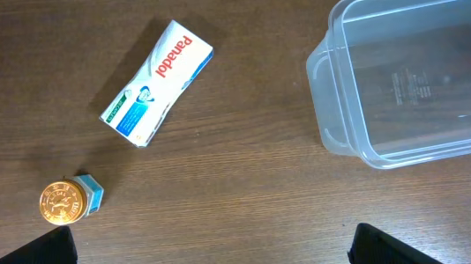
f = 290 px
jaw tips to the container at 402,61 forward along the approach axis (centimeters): 24.8
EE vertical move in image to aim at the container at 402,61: up
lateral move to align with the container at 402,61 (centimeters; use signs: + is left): -20.5
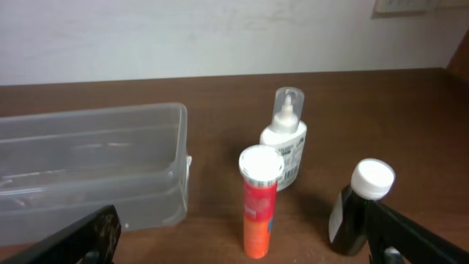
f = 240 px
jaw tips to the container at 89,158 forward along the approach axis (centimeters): 23.3
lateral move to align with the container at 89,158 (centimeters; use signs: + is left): 21.8
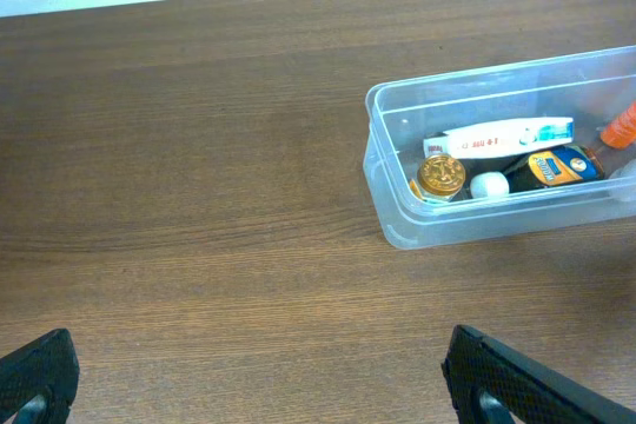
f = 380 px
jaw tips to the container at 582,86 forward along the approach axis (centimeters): 31.7
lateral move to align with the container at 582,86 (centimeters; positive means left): -31.0
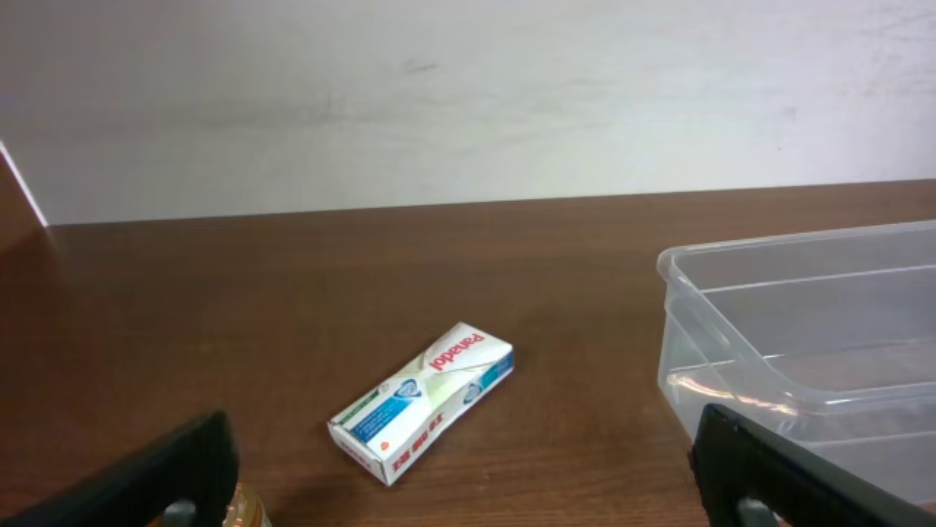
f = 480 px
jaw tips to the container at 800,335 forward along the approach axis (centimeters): 21.2
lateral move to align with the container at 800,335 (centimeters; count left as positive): -23.9
